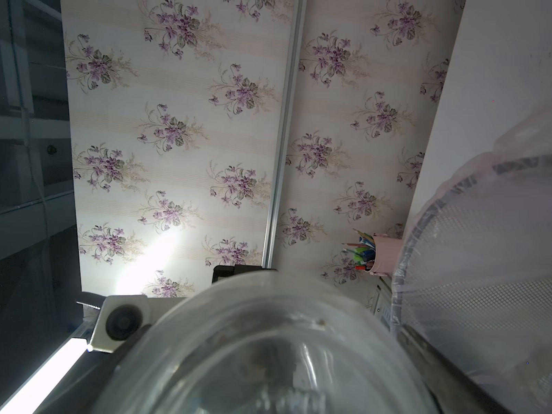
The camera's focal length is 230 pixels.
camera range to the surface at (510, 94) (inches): 16
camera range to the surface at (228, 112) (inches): 24
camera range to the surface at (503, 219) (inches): 8
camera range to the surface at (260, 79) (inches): 24
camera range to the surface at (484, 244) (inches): 9
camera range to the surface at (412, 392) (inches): 3
